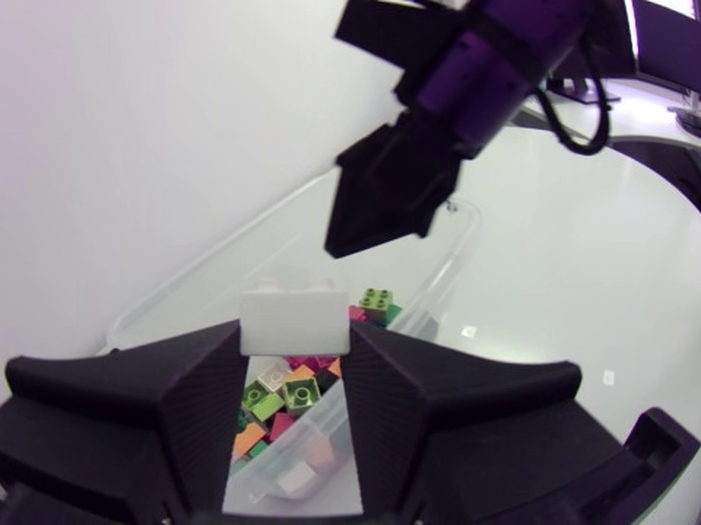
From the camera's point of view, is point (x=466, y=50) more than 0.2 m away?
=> Nope.
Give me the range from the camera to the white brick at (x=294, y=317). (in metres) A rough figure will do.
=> 0.10 m.
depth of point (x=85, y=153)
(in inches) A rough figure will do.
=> 14 in.
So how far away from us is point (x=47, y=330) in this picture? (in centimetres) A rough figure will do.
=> 35 cm.
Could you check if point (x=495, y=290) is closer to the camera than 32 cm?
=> Nope.
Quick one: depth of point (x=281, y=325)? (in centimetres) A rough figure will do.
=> 10 cm.
